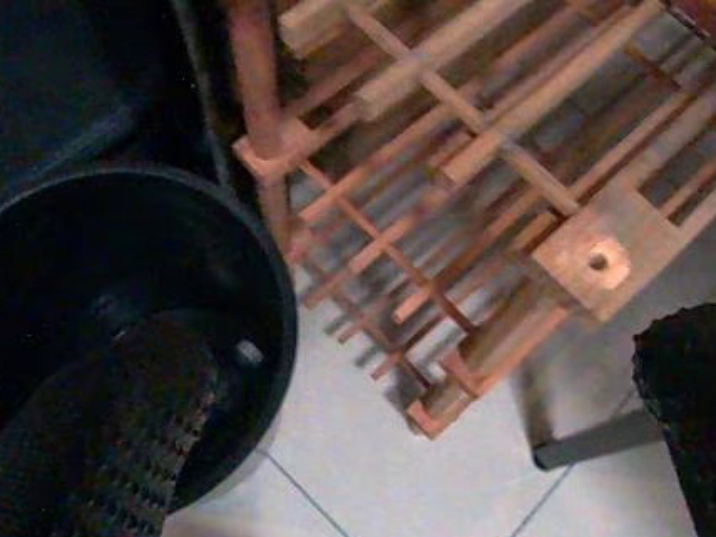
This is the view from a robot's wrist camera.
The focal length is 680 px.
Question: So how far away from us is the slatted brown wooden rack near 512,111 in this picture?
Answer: 11.2 in.

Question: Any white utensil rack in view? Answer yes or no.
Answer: No.

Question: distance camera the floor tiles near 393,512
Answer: 26.0 in.

